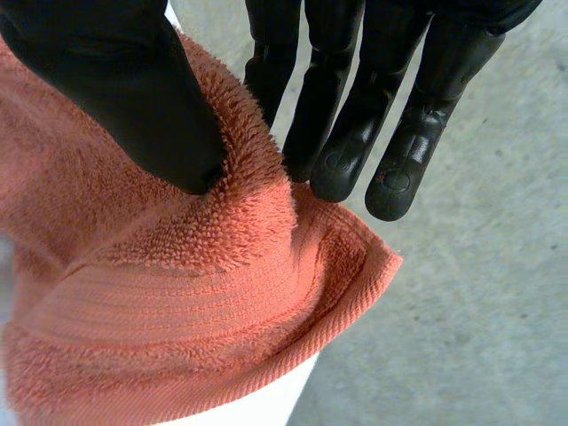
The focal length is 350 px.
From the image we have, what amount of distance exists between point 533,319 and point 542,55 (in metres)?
0.438

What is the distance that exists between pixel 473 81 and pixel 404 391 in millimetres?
613

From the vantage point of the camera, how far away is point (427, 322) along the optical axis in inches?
26.71

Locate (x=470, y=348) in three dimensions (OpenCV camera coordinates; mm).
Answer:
(360, 262, 657)

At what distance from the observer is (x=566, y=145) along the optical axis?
0.541 meters

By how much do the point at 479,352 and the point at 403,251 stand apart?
23.7 centimetres

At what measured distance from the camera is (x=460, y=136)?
59.4 centimetres

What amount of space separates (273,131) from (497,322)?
1.825 ft

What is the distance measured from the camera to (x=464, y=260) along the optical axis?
63.2 cm

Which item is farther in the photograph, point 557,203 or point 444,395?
point 444,395

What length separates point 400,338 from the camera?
70.4 cm

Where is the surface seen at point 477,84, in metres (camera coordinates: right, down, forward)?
(0.322, -0.206, 0.570)

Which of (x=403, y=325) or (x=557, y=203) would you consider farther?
(x=403, y=325)

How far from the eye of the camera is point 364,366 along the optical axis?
29.35 inches

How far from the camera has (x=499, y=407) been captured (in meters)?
0.660

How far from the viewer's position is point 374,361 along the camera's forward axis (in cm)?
73.5

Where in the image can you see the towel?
(178, 303)
